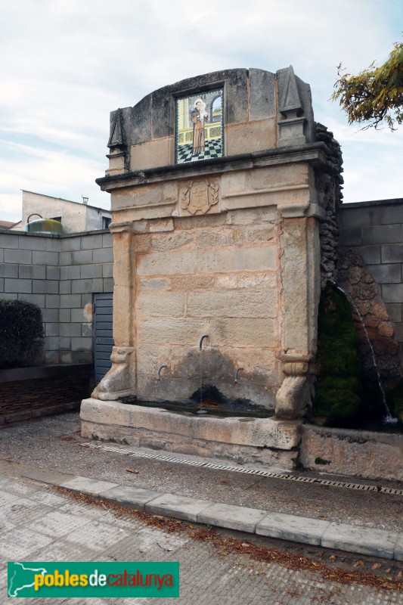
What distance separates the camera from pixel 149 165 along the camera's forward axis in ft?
24.0

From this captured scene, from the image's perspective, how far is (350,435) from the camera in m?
5.25

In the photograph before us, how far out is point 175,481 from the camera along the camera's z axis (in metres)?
5.21

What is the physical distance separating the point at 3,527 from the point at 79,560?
91cm

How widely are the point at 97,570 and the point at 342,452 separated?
2.83 metres

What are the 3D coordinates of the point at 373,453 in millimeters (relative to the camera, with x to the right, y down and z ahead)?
(1725, 1510, 5137)

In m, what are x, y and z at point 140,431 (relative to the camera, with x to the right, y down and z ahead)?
(-0.78, 1.63, 6.50)

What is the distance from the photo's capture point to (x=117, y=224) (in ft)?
24.4

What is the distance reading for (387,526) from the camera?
13.2 feet

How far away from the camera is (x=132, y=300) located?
742cm

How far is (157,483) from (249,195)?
11.7ft

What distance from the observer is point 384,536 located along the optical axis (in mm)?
3766

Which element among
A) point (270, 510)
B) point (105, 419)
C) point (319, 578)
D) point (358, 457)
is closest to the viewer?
point (319, 578)

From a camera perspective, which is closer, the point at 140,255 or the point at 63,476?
the point at 63,476

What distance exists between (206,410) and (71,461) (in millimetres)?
1772

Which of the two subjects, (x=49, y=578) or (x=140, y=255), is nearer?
(x=49, y=578)

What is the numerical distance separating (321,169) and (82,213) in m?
16.8

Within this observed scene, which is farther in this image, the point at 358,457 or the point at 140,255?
the point at 140,255

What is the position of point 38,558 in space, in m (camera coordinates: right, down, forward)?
(-1.16, 1.82, 3.64)

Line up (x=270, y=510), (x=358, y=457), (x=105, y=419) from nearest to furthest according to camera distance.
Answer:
(x=270, y=510)
(x=358, y=457)
(x=105, y=419)

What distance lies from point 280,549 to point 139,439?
303 cm

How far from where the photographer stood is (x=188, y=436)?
609cm

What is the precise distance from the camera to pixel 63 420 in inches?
327
